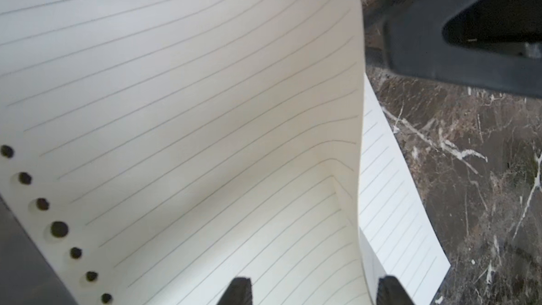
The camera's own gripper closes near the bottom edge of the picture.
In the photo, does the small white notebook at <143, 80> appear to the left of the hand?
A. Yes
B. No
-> A. Yes
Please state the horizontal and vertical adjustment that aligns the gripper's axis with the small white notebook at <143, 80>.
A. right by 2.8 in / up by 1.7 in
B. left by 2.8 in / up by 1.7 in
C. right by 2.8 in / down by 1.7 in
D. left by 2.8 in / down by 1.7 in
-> B. left by 2.8 in / up by 1.7 in
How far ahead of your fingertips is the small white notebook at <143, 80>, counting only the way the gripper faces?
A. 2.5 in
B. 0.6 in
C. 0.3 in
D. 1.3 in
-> A. 2.5 in
